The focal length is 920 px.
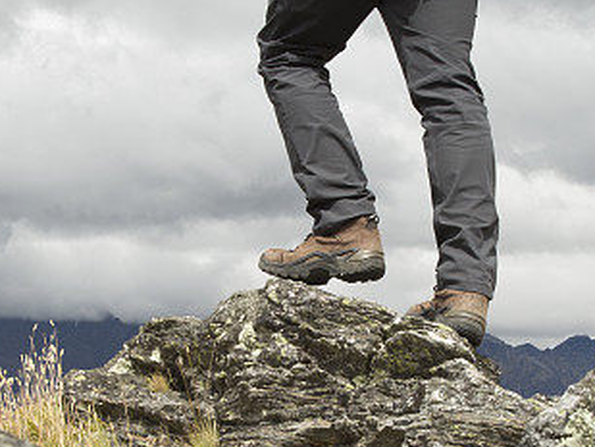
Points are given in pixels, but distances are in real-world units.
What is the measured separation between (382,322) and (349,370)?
505 millimetres

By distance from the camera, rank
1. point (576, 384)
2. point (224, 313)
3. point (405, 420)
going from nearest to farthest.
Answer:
point (576, 384) < point (405, 420) < point (224, 313)

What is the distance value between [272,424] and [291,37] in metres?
3.38

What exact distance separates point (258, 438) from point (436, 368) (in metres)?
1.56

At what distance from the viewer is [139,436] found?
311 inches

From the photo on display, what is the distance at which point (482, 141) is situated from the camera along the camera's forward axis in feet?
25.0

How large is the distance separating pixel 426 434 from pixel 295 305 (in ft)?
5.93

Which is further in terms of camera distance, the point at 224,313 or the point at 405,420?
the point at 224,313

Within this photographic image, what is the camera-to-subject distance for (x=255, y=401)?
24.8ft

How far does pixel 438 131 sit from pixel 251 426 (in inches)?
114

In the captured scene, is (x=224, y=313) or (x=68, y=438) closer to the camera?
(x=68, y=438)

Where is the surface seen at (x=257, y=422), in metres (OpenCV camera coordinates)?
(-0.34, 1.67, 7.53)

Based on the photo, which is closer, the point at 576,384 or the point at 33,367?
the point at 576,384

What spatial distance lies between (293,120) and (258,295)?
5.19ft

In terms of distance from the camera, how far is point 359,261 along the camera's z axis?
7.85 m

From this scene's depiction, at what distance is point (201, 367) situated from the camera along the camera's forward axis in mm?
8380

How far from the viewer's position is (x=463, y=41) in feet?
25.8

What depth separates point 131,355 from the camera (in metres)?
8.83

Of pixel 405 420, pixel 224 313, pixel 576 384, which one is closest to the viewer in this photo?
pixel 576 384

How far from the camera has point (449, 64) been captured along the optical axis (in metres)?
7.76

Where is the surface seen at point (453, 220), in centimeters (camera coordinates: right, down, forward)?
(127, -2, 747)

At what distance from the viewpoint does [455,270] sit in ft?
24.9

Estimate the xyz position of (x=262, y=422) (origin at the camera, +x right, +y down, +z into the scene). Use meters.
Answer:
(-0.29, 1.66, 7.49)
